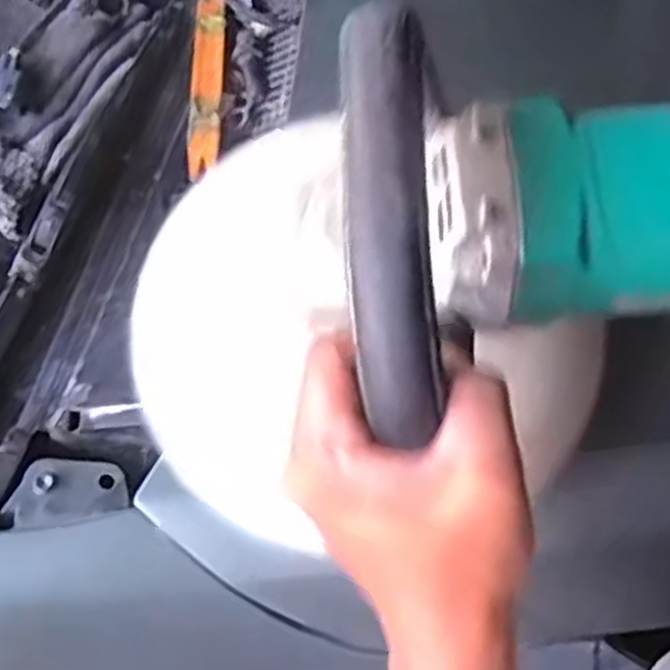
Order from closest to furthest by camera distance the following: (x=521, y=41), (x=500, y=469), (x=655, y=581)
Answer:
(x=500, y=469) → (x=655, y=581) → (x=521, y=41)

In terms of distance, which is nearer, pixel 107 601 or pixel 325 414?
pixel 325 414

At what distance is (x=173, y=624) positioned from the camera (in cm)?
47.1

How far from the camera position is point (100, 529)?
1.476ft

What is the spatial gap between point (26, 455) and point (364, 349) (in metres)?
0.291

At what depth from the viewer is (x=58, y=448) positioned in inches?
18.83

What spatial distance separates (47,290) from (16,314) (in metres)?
0.026

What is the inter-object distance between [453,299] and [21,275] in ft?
0.907

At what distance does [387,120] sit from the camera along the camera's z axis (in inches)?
10.66

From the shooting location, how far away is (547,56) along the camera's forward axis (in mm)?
890

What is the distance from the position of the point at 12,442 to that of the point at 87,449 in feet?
0.143

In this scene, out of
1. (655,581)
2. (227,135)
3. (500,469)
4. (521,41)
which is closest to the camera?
(500,469)

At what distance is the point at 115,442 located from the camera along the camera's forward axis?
1.609 feet

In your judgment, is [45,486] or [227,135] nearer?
[45,486]

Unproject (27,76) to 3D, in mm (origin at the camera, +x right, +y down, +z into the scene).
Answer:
(-197, -163, 523)

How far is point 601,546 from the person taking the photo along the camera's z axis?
0.445m

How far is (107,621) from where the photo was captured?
0.463 m

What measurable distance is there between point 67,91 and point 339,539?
38.2 cm

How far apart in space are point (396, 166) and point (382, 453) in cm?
9.3

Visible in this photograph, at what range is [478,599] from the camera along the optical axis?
0.265 meters

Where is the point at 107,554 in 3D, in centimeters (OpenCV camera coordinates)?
(-13.0, 12.6, 44.9)

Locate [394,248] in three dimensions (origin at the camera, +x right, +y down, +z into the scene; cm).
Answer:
(1.9, -2.7, 26.4)

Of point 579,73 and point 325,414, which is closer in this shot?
point 325,414
